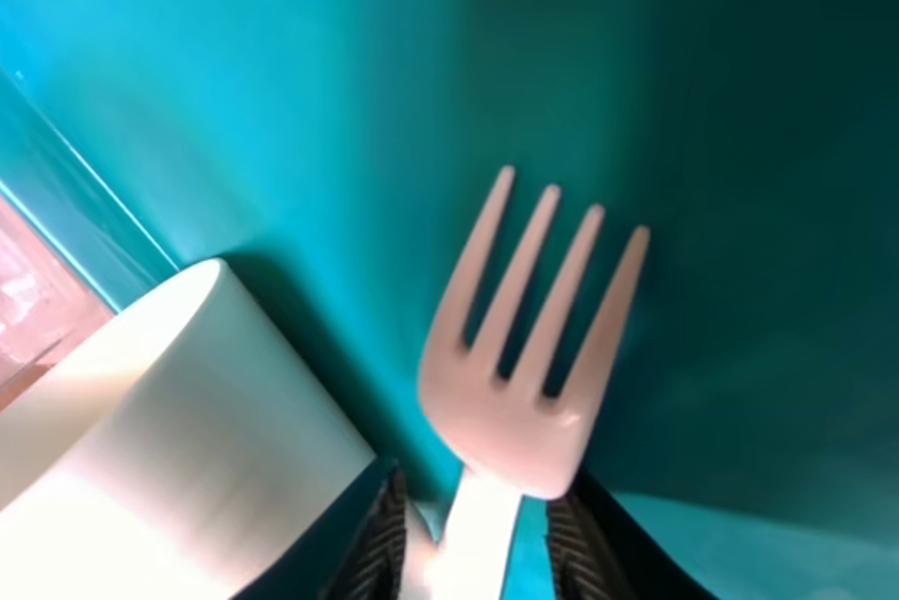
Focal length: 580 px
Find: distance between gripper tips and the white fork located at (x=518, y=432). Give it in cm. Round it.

2 centimetres

